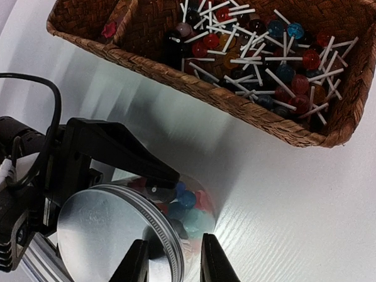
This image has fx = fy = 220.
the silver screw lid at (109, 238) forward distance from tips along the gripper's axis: 0.009 meters
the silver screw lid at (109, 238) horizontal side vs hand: Left
